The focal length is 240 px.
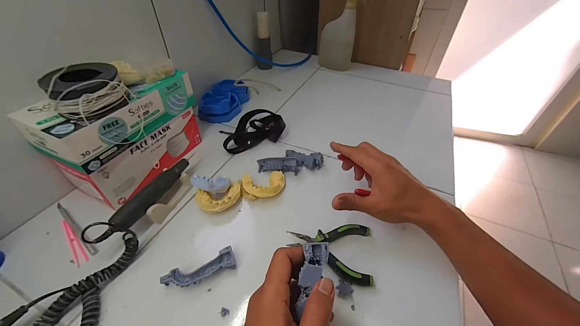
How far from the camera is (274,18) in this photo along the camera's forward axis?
2.632 ft

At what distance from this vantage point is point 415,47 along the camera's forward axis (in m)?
1.348

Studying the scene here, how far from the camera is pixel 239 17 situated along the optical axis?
67.1 cm

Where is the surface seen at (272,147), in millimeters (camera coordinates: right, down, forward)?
(-36, -31, 505)

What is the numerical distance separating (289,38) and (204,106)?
49.7cm

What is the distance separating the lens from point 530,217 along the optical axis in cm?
125.3

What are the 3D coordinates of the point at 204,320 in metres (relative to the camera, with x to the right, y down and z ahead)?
(-0.097, 0.180, 0.278)

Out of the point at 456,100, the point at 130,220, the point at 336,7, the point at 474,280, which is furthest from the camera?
the point at 456,100

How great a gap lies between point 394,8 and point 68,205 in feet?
2.846

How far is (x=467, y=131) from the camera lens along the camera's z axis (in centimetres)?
176.1

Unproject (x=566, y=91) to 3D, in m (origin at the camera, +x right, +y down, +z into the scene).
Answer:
(1.509, -0.391, 1.336)

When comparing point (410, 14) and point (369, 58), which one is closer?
point (410, 14)

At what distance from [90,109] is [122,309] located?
24.3cm

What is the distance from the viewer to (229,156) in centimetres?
48.4

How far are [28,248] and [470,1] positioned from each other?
5.900 feet

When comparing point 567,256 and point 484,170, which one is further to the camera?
point 484,170

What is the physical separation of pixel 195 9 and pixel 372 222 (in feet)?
1.847

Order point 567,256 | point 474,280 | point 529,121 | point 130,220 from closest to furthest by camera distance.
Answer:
point 474,280 < point 130,220 < point 567,256 < point 529,121

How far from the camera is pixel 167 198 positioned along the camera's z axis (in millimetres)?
385

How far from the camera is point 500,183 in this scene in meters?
1.412

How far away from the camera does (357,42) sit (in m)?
0.787

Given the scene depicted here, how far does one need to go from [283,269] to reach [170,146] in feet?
1.033

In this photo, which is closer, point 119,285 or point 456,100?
point 119,285
